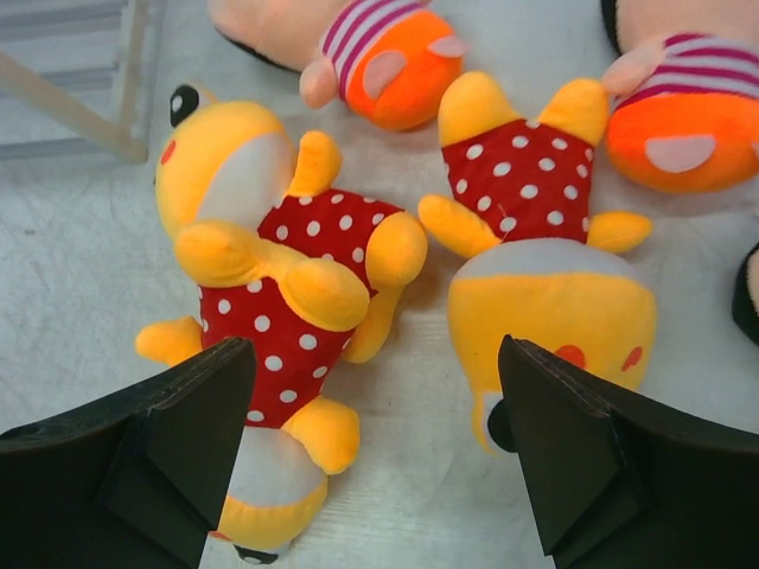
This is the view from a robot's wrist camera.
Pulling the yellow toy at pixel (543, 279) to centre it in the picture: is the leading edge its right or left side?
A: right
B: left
B: left
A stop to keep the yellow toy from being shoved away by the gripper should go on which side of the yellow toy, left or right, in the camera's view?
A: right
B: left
A: right
